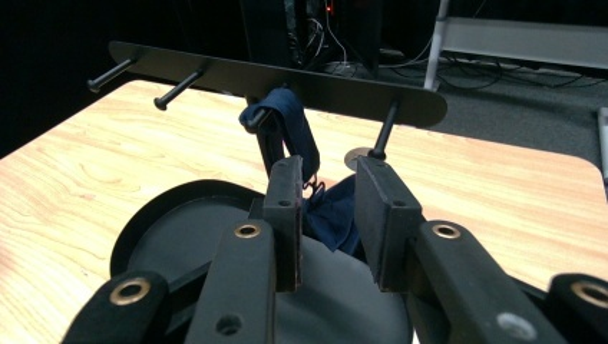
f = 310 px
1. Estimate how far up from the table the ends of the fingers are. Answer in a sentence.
The tips are 189 millimeters up.
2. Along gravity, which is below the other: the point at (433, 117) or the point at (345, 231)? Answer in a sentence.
It's the point at (345, 231).
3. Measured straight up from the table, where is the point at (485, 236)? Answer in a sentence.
Its height is 0 millimeters.
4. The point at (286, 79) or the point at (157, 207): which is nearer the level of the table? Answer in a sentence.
It's the point at (157, 207).
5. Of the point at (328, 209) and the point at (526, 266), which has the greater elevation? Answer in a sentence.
The point at (328, 209) is higher.
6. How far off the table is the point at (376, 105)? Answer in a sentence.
Its height is 176 millimeters.
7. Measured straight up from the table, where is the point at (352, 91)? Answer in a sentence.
Its height is 183 millimeters.
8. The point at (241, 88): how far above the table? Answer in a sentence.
It's 175 millimeters up.
